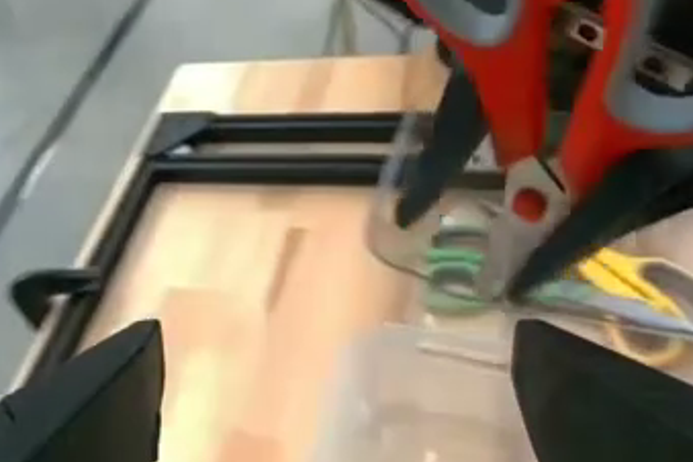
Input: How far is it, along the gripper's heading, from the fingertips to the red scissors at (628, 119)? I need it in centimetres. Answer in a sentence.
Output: In the gripper's forward direction, the gap from the tips to the red scissors at (628, 119) measures 4.4 cm.
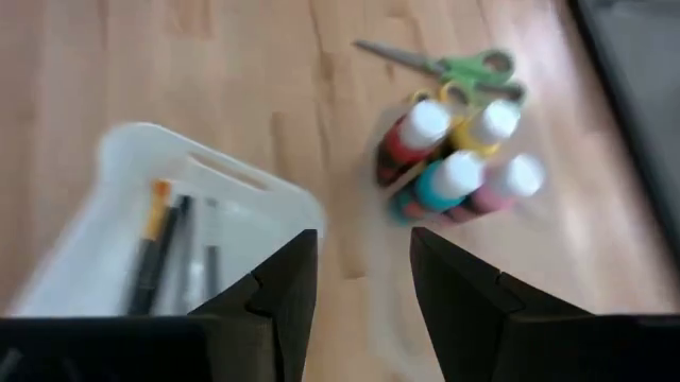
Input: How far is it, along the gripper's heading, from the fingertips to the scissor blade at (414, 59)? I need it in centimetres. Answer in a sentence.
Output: In the gripper's forward direction, the gap from the tips to the scissor blade at (414, 59) measures 29.9 cm.
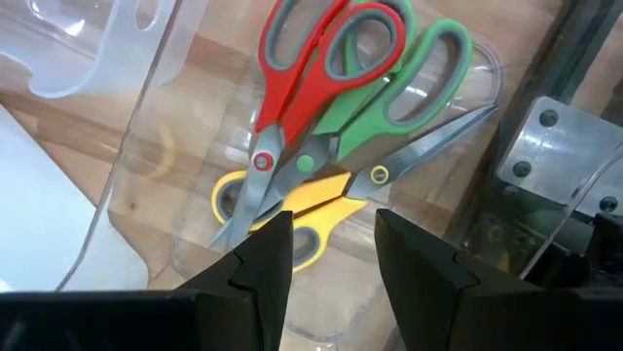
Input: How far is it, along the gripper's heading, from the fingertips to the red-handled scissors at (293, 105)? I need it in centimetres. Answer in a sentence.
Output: In the gripper's forward direction, the gap from the tips to the red-handled scissors at (293, 105) measures 9.9 cm.
